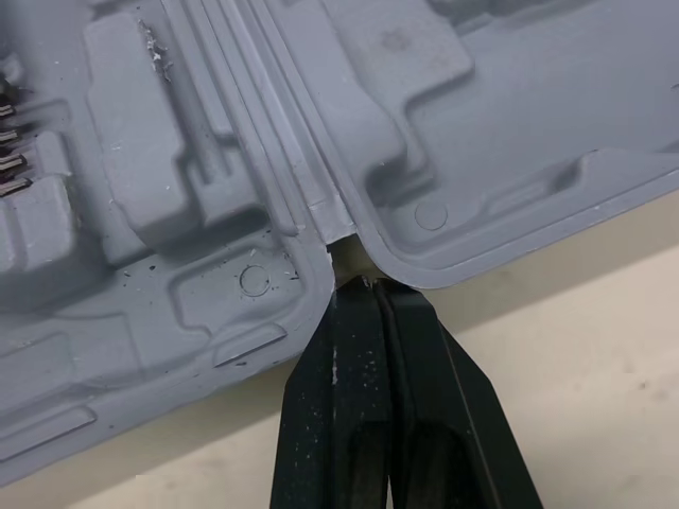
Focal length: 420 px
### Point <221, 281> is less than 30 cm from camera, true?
Yep

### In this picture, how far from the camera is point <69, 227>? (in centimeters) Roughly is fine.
Depth: 10 cm.

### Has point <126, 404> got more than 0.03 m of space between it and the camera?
Yep

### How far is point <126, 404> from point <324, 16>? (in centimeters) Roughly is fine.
approx 10 cm

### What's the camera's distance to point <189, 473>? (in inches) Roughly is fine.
Looks like 4 in.

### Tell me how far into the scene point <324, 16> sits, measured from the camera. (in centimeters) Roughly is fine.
Around 11 cm.

